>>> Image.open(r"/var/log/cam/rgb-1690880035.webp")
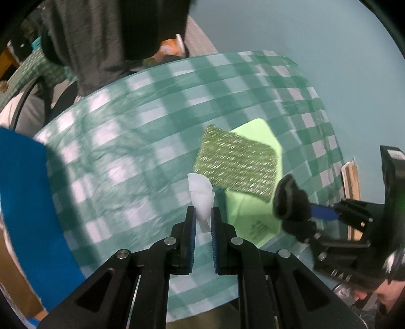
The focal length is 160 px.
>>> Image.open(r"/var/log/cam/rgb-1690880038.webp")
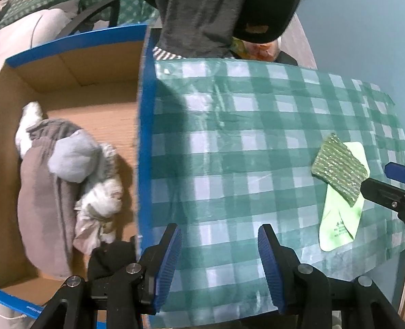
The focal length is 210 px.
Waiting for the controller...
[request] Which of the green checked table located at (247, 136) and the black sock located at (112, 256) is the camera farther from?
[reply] the green checked table
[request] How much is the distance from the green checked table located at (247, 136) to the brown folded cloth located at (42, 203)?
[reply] around 0.281 m
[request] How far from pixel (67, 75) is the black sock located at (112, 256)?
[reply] around 0.253 m
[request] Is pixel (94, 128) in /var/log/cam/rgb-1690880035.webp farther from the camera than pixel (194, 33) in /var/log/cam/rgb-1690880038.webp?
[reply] no
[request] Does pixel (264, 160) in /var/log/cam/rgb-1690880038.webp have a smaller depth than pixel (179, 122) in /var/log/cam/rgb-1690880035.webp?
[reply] no
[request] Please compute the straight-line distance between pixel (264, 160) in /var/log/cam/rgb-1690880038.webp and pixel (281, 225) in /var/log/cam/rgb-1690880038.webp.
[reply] around 0.092 m
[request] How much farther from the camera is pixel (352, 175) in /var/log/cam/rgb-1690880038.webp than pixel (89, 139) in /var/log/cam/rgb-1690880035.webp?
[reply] 0.098 m
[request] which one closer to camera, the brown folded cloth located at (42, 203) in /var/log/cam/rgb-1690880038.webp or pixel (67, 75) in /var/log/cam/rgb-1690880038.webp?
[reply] the brown folded cloth located at (42, 203) in /var/log/cam/rgb-1690880038.webp
